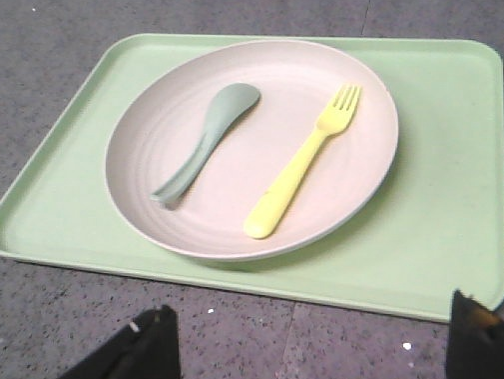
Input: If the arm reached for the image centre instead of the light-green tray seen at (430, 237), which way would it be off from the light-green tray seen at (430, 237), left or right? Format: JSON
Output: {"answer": "left"}
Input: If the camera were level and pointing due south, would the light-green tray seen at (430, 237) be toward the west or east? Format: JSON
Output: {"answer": "west"}
